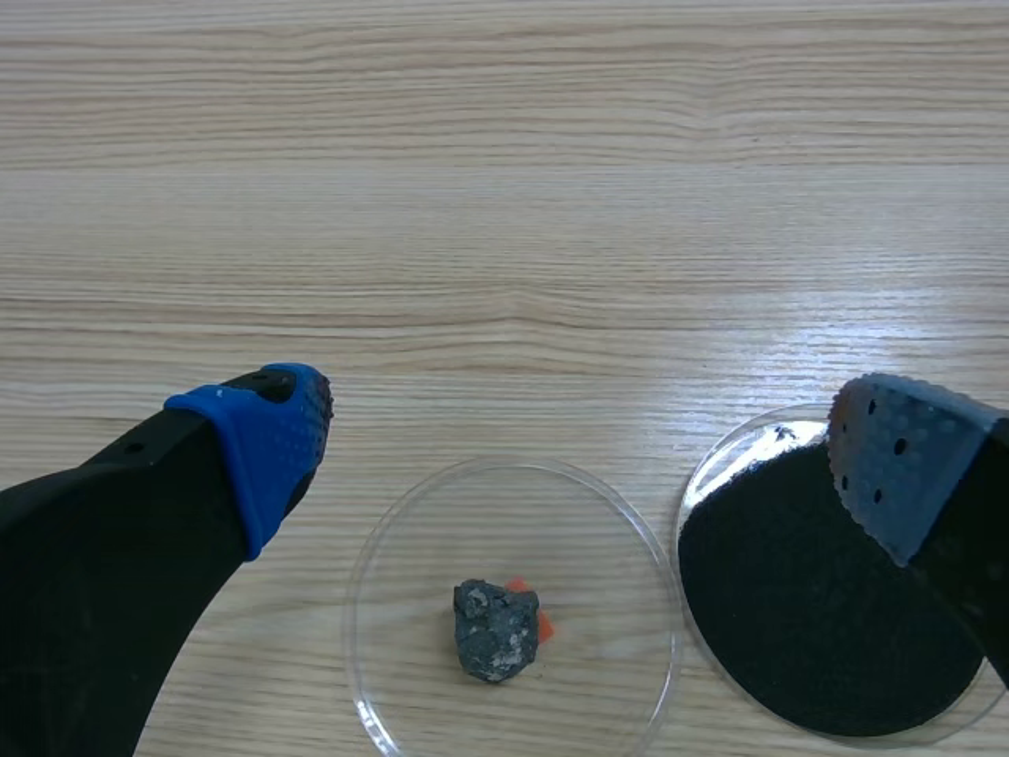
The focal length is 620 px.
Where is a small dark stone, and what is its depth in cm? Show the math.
Location: (498, 630)
Edge pixels: (496, 585), (496, 682)
Apparent size = 682 - 585 = 97 px
True size ≈ 2.7 cm
Depth = focal length * true size / apparent size = 620 * 2.7 / 97 = 17.3 cm
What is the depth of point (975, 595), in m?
0.08
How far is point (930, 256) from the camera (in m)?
0.22
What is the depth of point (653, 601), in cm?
17.9
